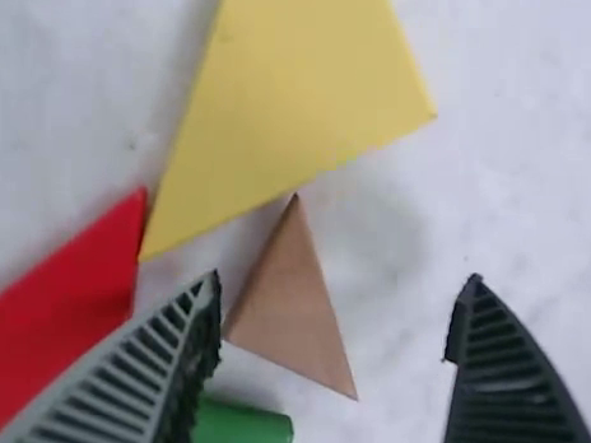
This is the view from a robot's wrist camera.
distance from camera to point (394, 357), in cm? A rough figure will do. 13 centimeters
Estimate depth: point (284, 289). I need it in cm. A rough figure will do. 12 centimeters
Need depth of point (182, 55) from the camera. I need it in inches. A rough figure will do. 4 inches
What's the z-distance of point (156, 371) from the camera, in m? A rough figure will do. 0.09 meters
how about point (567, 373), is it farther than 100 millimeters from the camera yes
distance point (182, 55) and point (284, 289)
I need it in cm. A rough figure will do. 5 centimeters
